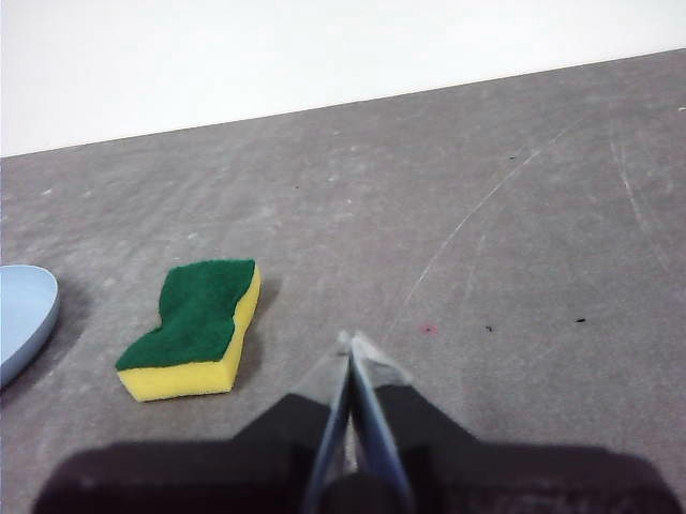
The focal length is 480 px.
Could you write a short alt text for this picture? A robot gripper points over a scuffed grey tabletop with a few household items on its left side.
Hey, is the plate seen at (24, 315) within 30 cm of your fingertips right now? nope
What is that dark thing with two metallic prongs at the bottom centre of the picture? It looks like the gripper, with its two fingers close together.
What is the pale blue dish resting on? The pale blue dish is resting on the grey surface.
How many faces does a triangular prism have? Five faces
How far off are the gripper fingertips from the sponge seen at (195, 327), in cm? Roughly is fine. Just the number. 19
